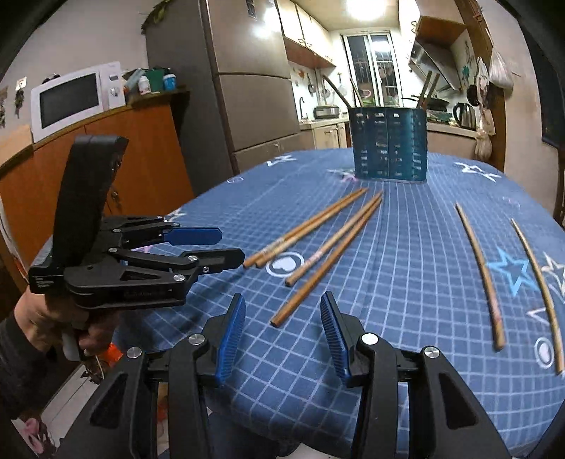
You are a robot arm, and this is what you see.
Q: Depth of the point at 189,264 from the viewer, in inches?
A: It's 5.3 in away.
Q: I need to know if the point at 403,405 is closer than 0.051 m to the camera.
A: nope
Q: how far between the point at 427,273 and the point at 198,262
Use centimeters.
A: Estimated: 18.3 cm.
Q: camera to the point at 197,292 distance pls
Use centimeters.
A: Somewhere near 18.8 cm.
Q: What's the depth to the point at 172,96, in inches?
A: Depth: 28.8 in.
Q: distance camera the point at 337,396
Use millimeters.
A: I'd estimate 92 mm.
